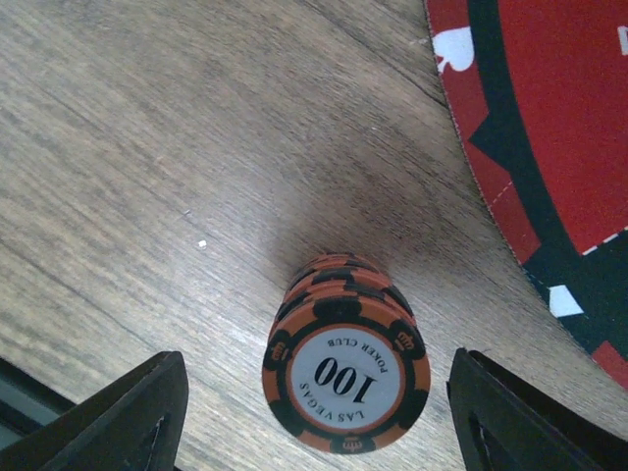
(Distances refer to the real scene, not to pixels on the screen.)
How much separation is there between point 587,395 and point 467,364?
0.094m

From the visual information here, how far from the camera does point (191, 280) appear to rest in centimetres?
14.6

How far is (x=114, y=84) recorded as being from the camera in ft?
0.447

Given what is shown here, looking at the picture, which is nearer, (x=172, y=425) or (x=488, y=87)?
(x=172, y=425)

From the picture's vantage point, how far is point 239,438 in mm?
157

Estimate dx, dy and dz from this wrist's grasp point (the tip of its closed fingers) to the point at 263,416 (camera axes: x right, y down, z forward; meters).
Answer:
(-0.021, 0.039, 0.059)

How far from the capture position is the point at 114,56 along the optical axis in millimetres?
135

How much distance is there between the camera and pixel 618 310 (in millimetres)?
132

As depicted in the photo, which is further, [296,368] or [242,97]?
[242,97]

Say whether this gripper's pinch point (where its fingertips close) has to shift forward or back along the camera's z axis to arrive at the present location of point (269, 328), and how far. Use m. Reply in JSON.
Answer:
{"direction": "forward", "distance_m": 0.052}

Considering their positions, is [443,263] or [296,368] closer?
[296,368]

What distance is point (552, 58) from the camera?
0.396ft

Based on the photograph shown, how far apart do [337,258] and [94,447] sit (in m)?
0.083

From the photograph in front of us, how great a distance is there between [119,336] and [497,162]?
156 mm

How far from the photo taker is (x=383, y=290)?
0.099m

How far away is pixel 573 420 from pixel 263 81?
0.407 ft

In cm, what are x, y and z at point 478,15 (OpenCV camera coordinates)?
(5.3, -7.0, 12.1)

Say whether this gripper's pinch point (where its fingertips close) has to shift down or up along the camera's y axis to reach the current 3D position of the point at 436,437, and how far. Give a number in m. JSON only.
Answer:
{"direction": "down", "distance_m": 0.045}

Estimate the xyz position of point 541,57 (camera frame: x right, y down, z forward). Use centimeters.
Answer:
(7.3, -5.7, 12.1)

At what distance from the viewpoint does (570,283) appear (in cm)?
13.2

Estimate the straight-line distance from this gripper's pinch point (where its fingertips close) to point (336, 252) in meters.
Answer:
0.052

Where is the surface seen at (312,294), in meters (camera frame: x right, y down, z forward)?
(0.000, 0.015, 0.094)

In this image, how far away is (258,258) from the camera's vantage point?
0.469ft

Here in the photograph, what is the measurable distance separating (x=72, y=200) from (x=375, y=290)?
0.121 m

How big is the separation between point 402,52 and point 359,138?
1.23 inches
